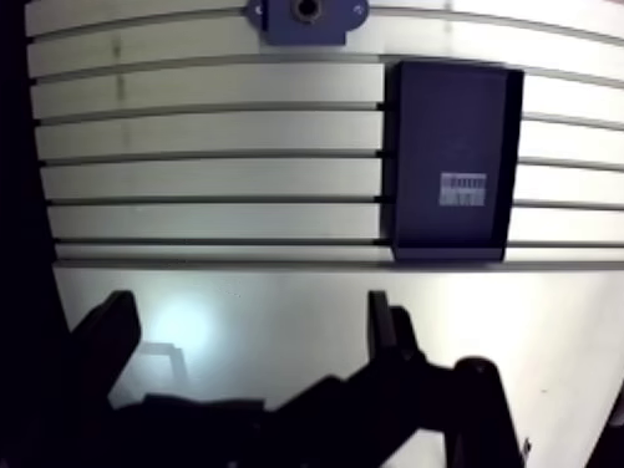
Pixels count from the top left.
- What's the depth to the point at (329, 55)?
- 458 millimetres
- What's the distance from my viewpoint to the point at (224, 243)?
- 537 millimetres
- Depth ordering question: the point at (143, 306) in front of the point at (166, 29) relative to the camera? (yes/no)
- No
- What's the 3D distance the point at (52, 46) to the point at (329, 55)?
- 313 millimetres
- which of the point at (244, 345) and the point at (52, 46) does the camera see from farther away
- The point at (244, 345)
- What's the z-distance of the point at (615, 214) from the camera?
- 500 millimetres
- how far apart the point at (244, 345) and the point at (615, 214)
- 488 millimetres
